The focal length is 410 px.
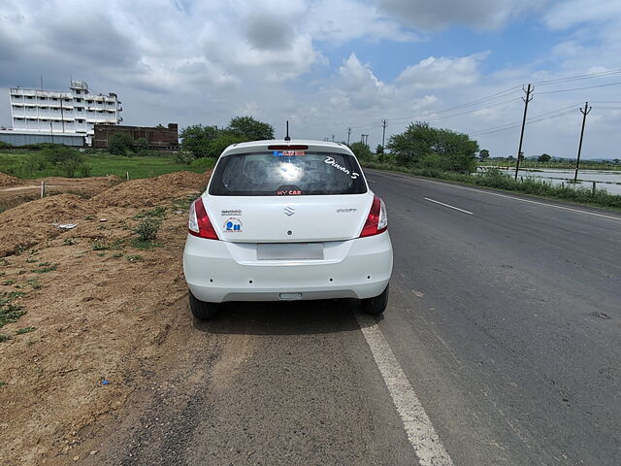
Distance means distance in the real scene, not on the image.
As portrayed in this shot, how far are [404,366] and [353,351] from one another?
44 centimetres

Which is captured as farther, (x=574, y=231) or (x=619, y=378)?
(x=574, y=231)

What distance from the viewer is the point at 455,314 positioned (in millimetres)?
4172

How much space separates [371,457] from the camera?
218 cm

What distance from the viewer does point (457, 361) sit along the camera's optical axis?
3.21 metres

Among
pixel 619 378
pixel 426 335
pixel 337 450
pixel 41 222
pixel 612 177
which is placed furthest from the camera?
pixel 612 177

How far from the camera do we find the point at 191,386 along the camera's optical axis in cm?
285

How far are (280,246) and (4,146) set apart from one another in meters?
92.9

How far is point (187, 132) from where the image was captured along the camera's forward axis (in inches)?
2480

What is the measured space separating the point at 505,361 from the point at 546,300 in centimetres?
182

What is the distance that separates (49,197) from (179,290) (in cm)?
788

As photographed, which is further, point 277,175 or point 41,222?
point 41,222

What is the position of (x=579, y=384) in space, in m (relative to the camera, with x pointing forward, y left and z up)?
(2.90, -1.92, -1.08)

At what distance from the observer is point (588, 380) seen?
2.96 metres

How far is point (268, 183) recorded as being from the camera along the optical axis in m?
3.72

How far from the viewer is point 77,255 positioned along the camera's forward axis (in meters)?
6.24

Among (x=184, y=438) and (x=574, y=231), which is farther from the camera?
(x=574, y=231)

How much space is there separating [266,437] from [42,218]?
9.00 metres

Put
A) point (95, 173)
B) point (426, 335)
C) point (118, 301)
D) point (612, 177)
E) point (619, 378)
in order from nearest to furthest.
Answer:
point (619, 378) → point (426, 335) → point (118, 301) → point (95, 173) → point (612, 177)

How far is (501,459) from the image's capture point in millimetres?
2174

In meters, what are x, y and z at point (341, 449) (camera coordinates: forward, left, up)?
(2.24, -0.17, -1.19)

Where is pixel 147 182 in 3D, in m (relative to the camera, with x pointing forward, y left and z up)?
(16.94, 6.78, 2.12)

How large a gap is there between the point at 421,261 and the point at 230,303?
126 inches
